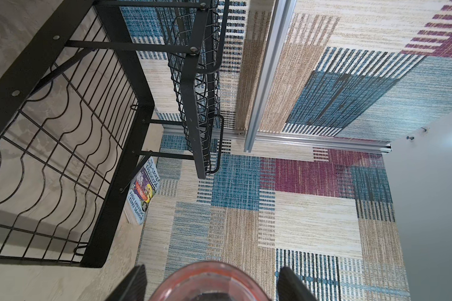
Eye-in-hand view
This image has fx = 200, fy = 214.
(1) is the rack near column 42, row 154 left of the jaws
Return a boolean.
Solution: True
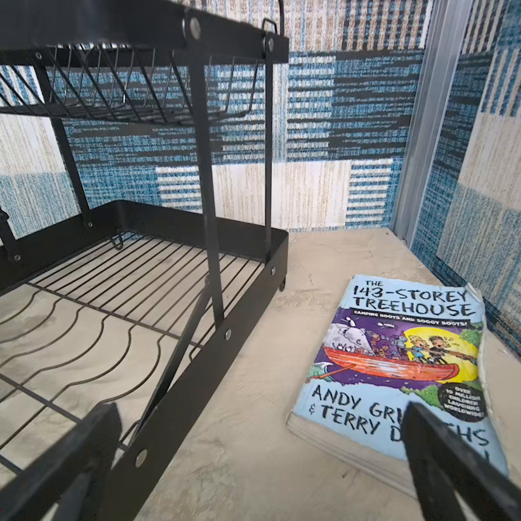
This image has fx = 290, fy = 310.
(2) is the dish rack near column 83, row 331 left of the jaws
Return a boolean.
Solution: True
